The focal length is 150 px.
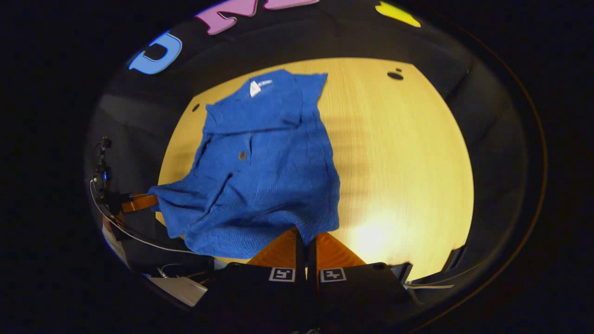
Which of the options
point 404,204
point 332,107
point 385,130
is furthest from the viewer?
point 332,107

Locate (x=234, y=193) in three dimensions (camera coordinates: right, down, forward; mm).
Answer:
(-137, 55, 296)

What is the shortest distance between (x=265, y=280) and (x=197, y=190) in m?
0.361

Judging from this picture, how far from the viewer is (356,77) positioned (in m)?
0.333

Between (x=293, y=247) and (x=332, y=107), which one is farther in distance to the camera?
(x=332, y=107)

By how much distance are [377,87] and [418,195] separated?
0.325 m

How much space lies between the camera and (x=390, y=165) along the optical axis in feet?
0.792

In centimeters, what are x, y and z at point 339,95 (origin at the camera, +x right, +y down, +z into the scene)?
(10.6, -21.9, 32.5)

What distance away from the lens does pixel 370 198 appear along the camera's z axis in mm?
236

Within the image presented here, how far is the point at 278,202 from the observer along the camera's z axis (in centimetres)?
26.7

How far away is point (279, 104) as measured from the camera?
357 millimetres

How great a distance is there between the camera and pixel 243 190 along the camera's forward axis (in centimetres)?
29.8

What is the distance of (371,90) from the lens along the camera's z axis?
305mm

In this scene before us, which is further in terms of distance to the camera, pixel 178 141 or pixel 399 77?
pixel 178 141

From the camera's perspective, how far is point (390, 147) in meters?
0.251

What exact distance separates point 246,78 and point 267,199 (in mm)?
567

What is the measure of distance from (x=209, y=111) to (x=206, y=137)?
13.8cm

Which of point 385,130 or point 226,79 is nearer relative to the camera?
point 385,130

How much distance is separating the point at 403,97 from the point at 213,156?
54.9 centimetres

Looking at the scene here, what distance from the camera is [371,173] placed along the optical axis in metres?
0.249

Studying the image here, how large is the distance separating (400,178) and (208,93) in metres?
0.848

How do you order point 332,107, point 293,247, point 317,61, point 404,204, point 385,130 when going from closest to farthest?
point 293,247 → point 404,204 → point 385,130 → point 332,107 → point 317,61

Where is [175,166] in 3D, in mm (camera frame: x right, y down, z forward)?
(-498, -20, 452)
